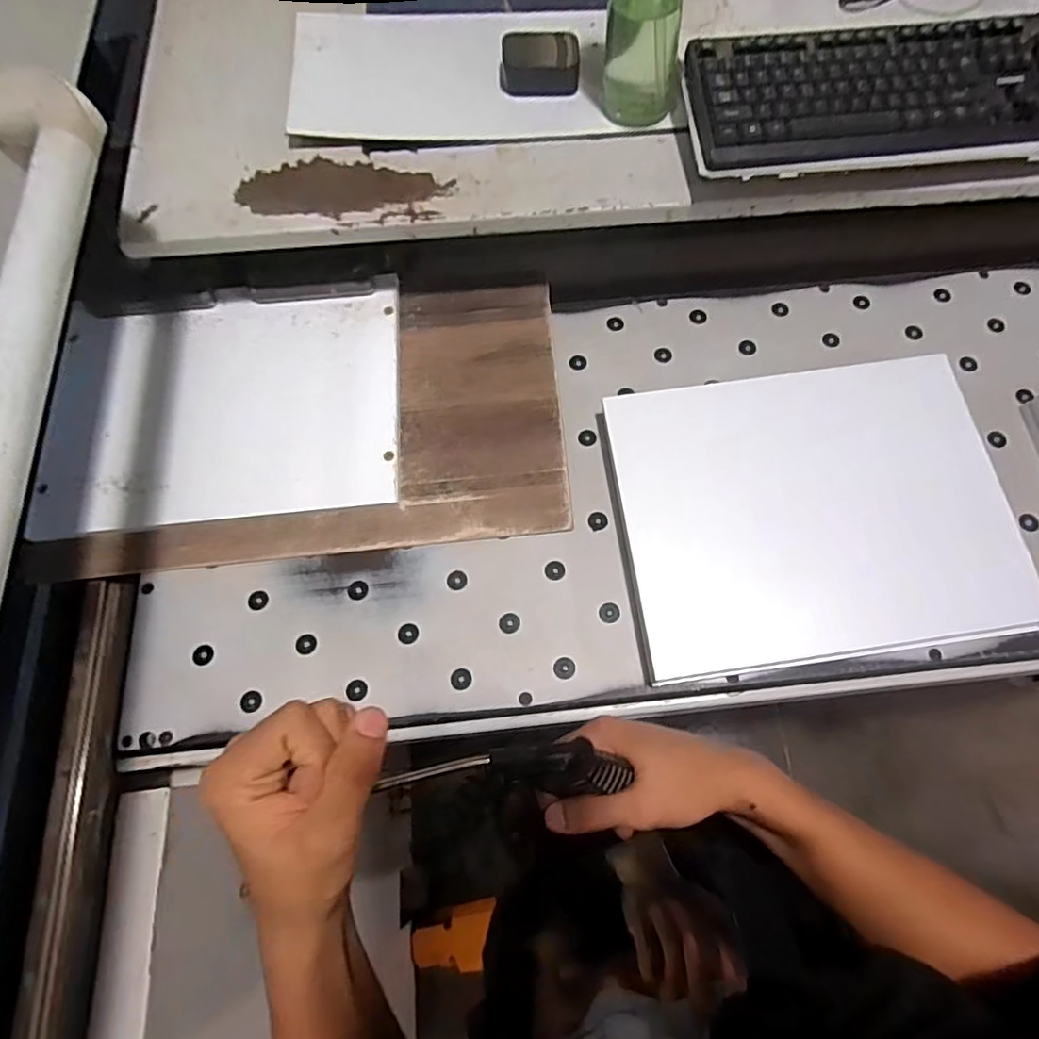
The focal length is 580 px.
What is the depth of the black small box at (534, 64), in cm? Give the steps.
Endpoints: (499, 64), (580, 64)
True span: about 8.6 cm
Apparent span = 580 - 499 = 81 px
Distance from the camera = focal length * true span / apparent span = 580 * 8.6 / 81 = 61.6 cm
